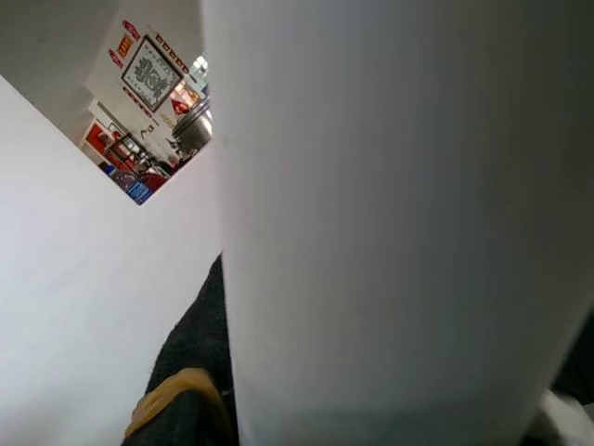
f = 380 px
(1) What's the camera depth reading for the spot at pixel <482, 77>? Use centimeters.
Solution: Approximately 4.7 cm
(2) What's the camera depth reading for the spot at pixel <515, 339>? Use centimeters.
Solution: Approximately 6.2 cm
(3) What's the camera depth reading for the leg located at <399, 213>? Use centimeters.
Solution: Approximately 5.3 cm
(4) What's the camera depth reading for the spot at pixel <543, 311>? Use centimeters.
Solution: Approximately 6.1 cm
(5) What's the camera depth reading for the spot at pixel <289, 109>? Use centimeters.
Solution: Approximately 5.1 cm
(6) What's the camera depth reading for the spot at pixel <373, 433>? Use centimeters.
Solution: Approximately 6.7 cm
(7) Next, the distance between the spot at pixel <273, 364> and the leg located at <399, 213>. Use centimeters.
Solution: Approximately 3.5 cm
(8) Estimate depth: the spot at pixel <273, 364>. Use centimeters.
Solution: Approximately 6.6 cm
